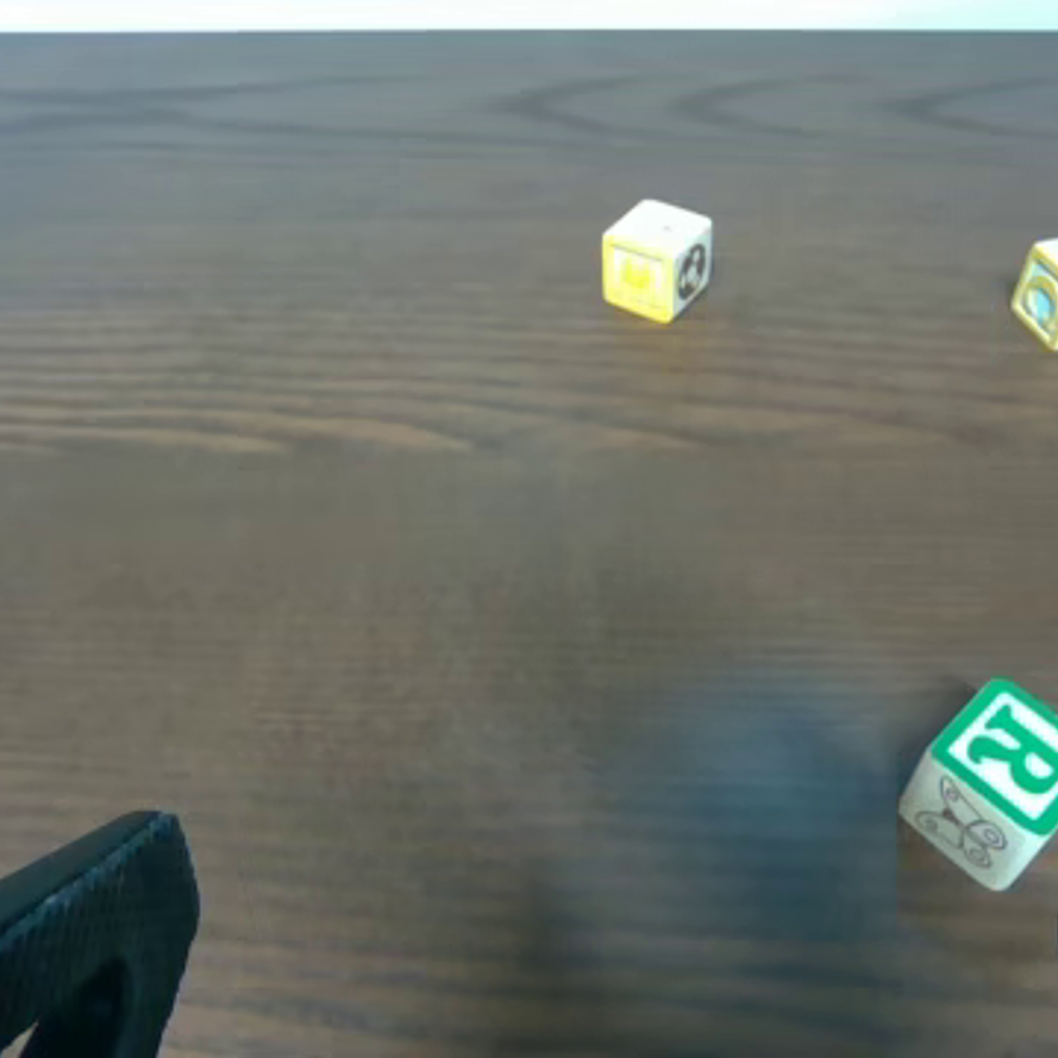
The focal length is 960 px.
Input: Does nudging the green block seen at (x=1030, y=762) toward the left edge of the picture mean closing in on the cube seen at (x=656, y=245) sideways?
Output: yes
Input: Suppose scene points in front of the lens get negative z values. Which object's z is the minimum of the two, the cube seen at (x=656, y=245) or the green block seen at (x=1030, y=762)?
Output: the cube
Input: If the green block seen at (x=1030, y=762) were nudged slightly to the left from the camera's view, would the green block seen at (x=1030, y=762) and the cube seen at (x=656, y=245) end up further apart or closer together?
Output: closer together
